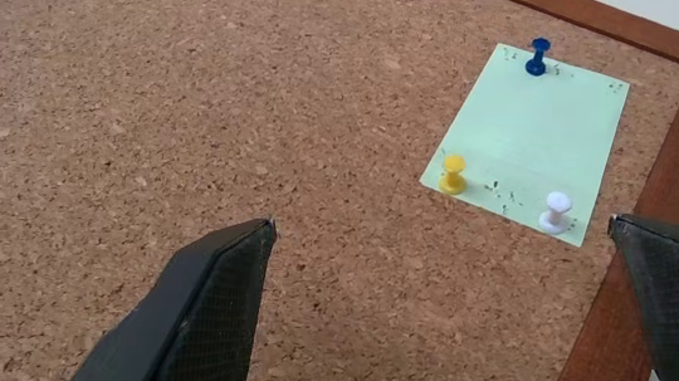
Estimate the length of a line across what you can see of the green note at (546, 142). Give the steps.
Actual span ≈ 5.1 cm
Edges: (460, 108), (605, 166)
Span in pixels = √((605 - 460)² + (166 - 108)²) = 156 px
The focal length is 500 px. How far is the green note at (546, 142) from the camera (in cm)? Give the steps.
Depth = focal length × actual span / span in pixels = 500 × 5.1 / 156 = 16.3 cm
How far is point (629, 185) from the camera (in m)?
0.154
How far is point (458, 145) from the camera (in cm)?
16.1
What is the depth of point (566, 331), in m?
0.126
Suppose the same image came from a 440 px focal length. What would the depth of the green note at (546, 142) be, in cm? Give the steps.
Depth = focal length × actual span / span in pixels = 440 × 5.1 / 156 = 14.4 cm
